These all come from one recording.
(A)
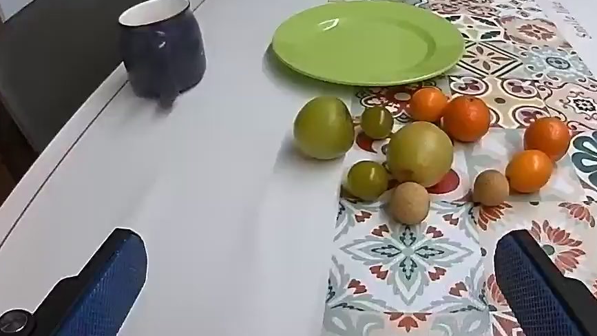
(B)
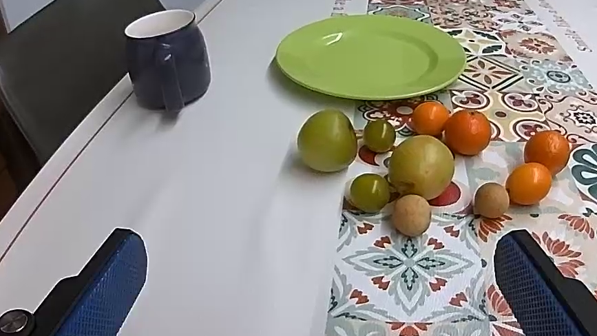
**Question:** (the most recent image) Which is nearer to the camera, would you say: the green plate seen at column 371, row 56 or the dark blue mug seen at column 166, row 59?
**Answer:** the dark blue mug

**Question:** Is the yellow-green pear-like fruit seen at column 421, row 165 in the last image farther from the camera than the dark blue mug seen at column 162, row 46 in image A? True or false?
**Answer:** false

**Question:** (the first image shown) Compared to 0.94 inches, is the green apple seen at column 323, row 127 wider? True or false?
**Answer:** true

